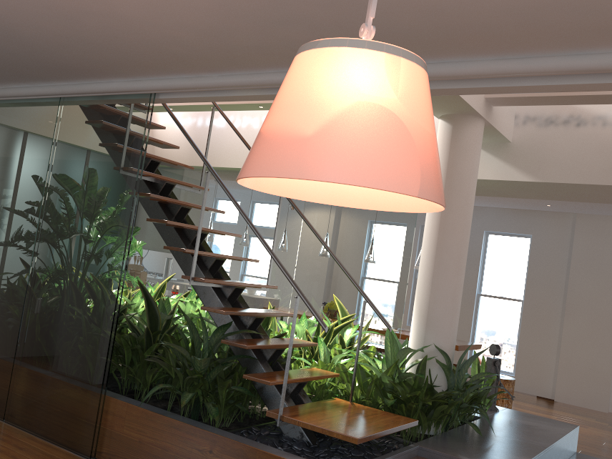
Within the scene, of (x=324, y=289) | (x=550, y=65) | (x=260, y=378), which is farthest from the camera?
(x=324, y=289)

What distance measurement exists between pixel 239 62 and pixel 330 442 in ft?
7.30

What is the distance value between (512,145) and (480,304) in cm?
528

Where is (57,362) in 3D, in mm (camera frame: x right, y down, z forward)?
(-1614, 866, 4144)

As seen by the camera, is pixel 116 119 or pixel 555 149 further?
pixel 555 149

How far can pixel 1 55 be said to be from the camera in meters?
3.87

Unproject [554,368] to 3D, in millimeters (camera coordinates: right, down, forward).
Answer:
(3578, 2002, 9087)

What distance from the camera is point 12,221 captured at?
4.62 meters

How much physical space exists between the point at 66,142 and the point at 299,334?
231 cm

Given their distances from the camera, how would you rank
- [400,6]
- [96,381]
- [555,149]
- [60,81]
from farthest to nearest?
[555,149] > [60,81] > [96,381] > [400,6]

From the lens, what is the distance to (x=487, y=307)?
386 inches

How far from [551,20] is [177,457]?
9.52ft

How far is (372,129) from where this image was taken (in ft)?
3.07

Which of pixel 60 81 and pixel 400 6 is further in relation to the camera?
pixel 60 81

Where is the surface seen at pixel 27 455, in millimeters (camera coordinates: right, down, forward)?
(-1653, 1343, 3791)

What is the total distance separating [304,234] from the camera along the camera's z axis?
20.4ft

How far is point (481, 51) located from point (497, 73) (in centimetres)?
12

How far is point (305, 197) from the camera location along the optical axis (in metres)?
1.25

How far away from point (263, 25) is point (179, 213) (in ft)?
7.24

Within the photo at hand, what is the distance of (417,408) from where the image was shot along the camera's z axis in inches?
156

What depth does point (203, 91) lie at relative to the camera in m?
3.84

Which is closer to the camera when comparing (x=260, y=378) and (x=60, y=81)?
(x=260, y=378)

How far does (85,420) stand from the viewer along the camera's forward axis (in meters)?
3.93
